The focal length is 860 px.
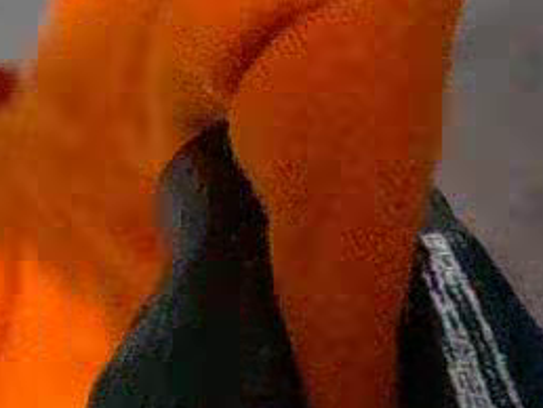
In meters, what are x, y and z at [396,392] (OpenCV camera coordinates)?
(0.009, 0.013, 0.059)

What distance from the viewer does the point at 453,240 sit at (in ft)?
0.211

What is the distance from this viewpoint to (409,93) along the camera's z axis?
0.062m

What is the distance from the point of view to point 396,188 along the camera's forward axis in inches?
2.41

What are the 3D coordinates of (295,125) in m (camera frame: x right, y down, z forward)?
(0.002, -0.006, 0.062)

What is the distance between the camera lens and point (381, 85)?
0.062 meters

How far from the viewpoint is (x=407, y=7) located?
6.4cm

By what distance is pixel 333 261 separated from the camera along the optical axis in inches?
2.35

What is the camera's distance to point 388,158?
0.061m

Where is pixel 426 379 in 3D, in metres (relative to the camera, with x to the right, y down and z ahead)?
(0.010, 0.012, 0.058)

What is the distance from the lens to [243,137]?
6.7cm

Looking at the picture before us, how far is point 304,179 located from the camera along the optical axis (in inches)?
2.40
